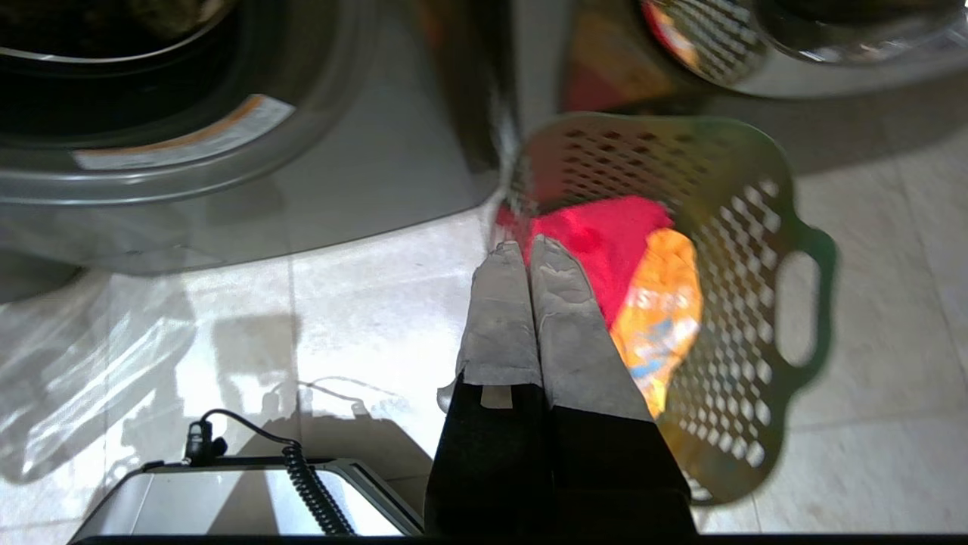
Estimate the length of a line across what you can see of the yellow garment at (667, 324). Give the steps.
Physical size ≈ 10.2 cm
Opposite edges: (622, 306), (695, 336)
Size in the image = √((695 − 622)² + (336 − 306)²) = 79 px
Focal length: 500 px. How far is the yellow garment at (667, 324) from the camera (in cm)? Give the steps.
Depth = focal length × physical size ÷ size in the image = 500 × 10.2 ÷ 79 = 64.6 cm
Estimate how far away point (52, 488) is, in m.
0.798
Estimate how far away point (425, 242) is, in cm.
82.1
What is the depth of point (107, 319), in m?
0.844
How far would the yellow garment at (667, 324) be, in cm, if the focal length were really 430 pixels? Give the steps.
Depth = focal length × physical size ÷ size in the image = 430 × 10.2 ÷ 79 = 55.5 cm
